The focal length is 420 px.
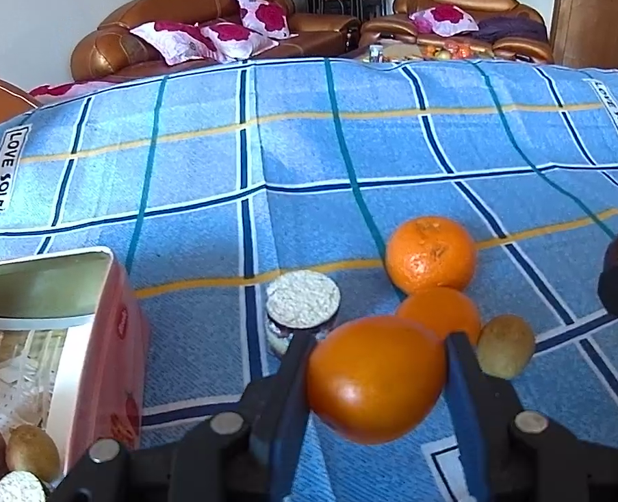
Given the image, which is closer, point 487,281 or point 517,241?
point 487,281

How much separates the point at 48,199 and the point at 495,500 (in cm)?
34.6

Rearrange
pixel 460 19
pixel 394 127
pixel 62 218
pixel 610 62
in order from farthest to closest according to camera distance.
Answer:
pixel 610 62 > pixel 460 19 > pixel 394 127 > pixel 62 218

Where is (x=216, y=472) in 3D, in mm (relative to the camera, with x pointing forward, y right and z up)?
(68, -18, -40)

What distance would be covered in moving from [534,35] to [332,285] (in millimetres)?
3567

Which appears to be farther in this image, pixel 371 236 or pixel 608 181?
pixel 608 181

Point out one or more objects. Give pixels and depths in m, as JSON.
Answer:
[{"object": "open pink tin", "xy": [121, 318], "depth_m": 0.167}, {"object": "white lid", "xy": [300, 307], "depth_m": 0.173}, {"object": "kiwi", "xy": [506, 346], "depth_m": 0.158}]

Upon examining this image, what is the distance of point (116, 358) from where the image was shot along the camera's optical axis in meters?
0.153

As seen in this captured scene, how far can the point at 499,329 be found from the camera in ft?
0.533

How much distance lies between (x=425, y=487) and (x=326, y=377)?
7.4 cm

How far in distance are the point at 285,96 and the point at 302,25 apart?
310.4cm

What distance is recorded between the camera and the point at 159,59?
1.996 metres

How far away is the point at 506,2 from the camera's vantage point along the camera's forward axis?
2876mm

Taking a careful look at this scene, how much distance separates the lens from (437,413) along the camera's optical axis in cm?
15.6

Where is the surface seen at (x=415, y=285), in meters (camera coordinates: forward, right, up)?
(0.193, 0.050, -0.016)

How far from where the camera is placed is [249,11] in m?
2.604

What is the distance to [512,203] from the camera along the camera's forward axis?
264mm

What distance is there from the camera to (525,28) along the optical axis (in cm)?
271.2
